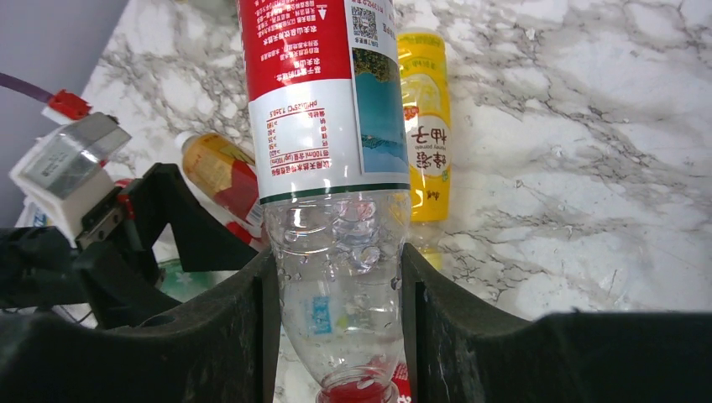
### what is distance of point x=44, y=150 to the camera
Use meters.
0.195

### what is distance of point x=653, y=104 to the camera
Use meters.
0.312

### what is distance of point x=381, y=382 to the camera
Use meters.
0.132

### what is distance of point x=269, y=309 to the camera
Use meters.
0.109

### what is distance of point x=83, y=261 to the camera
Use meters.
0.190

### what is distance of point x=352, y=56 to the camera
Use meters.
0.118

